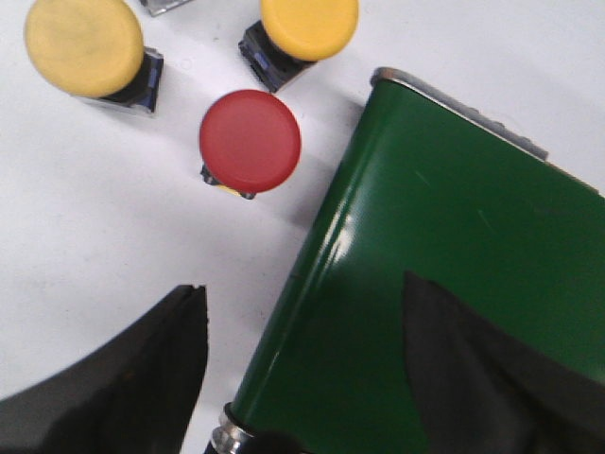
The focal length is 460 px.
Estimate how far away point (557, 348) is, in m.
0.211
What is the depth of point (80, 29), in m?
0.160
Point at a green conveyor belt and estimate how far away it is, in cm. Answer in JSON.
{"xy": [454, 266], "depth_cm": 19.9}
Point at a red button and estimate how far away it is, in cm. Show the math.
Position in the image: (250, 141)
Opposite edges: (233, 92), (266, 190)
Apparent size = √((266 − 233)² + (190 − 92)²) = 103 px
Physical size ≈ 3.8 cm
Distance = focal length × physical size / apparent size = 460 × 3.8 / 103 = 17.0 cm
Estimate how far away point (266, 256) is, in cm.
25.1
